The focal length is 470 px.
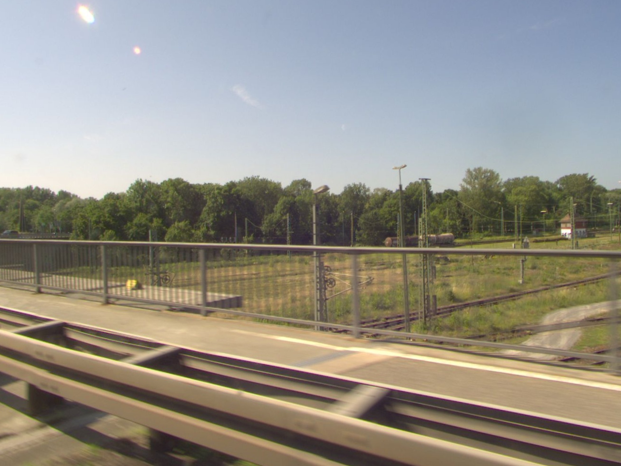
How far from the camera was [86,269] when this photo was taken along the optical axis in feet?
26.1

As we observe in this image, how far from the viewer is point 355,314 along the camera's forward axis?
1852 inches

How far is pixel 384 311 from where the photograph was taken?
48398 millimetres

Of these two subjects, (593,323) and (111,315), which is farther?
(593,323)

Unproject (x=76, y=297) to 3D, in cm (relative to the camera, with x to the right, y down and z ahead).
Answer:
(-412, 109, 821)

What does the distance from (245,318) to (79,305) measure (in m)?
37.3

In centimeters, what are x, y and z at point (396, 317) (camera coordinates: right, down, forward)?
(843, 803, 4625)

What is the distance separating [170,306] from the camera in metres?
7.30

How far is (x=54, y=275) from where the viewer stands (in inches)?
345

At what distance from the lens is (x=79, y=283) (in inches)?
323

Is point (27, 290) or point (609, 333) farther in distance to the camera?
point (609, 333)

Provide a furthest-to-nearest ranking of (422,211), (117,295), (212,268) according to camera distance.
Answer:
1. (422,211)
2. (117,295)
3. (212,268)

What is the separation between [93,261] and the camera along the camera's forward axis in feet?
26.2

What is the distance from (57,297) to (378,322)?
127 ft

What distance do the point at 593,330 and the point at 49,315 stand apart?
41769 millimetres

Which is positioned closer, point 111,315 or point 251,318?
point 111,315

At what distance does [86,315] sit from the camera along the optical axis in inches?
262

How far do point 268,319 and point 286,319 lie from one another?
1.66 metres

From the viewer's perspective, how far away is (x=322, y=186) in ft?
56.4

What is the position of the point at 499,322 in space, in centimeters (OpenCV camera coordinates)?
(1687, 763, 4184)

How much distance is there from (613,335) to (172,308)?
39.4 m

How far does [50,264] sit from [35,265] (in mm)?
599

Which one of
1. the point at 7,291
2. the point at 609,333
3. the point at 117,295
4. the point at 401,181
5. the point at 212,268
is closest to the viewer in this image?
the point at 212,268
